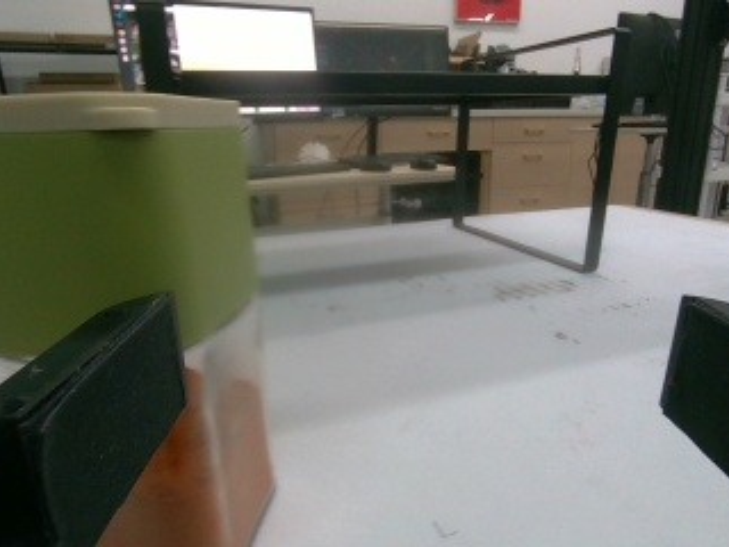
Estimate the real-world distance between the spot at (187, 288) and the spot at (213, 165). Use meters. 0.030 meters
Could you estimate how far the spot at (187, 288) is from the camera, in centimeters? 10.6 centimeters
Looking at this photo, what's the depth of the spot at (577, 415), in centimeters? 20.5 centimeters
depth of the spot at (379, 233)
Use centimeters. 55.1 centimeters
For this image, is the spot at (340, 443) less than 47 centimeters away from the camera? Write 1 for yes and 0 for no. 1
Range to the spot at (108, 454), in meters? 0.068 meters
